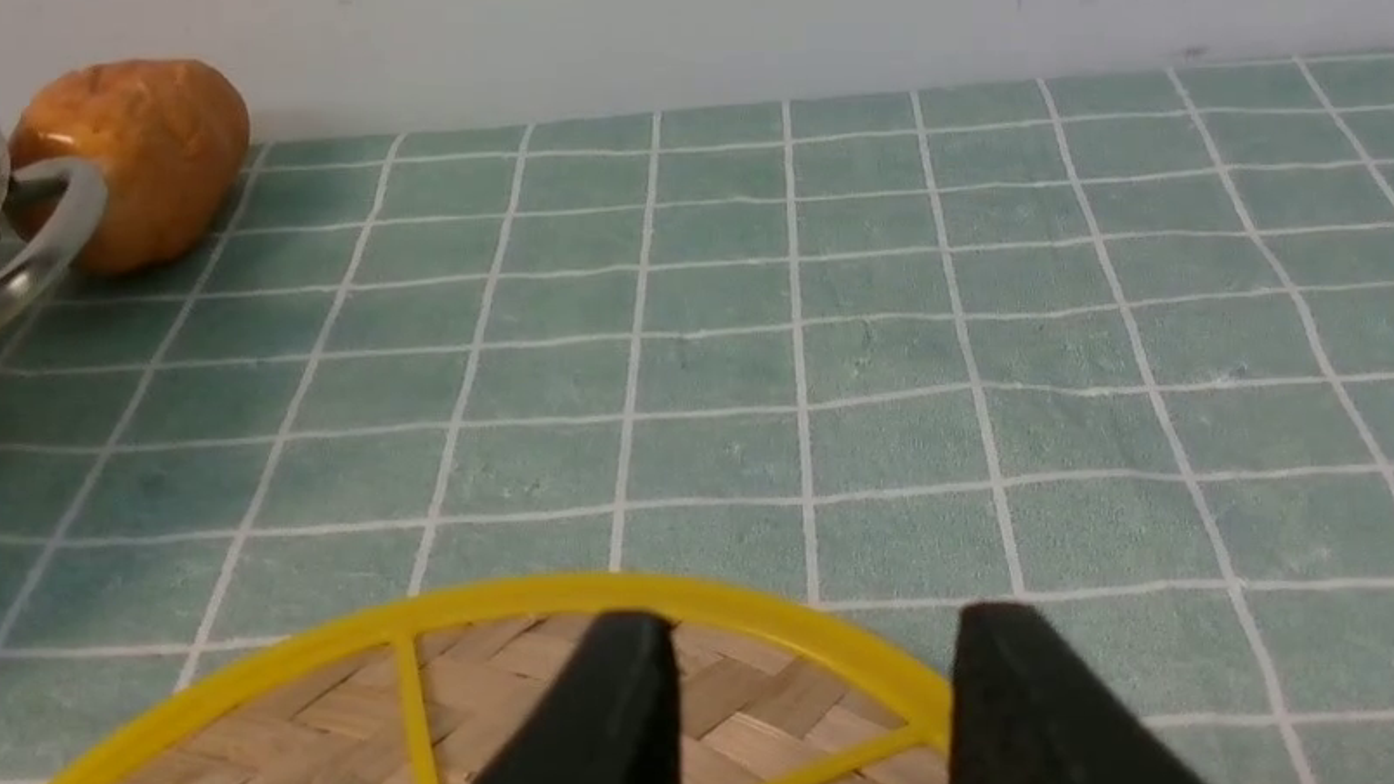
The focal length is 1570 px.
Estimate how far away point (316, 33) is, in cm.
51.9
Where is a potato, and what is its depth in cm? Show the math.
Pixel: (134, 139)
Endpoints: (87, 67), (197, 244)
Size in the image = √((197 - 87)² + (244 - 67)²) = 208 px
Physical size ≈ 5.8 cm
Distance from the camera = focal length · physical size / size in the image = 1570 · 5.8 / 208 = 43.8 cm
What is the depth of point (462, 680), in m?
0.307
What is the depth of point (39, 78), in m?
0.533
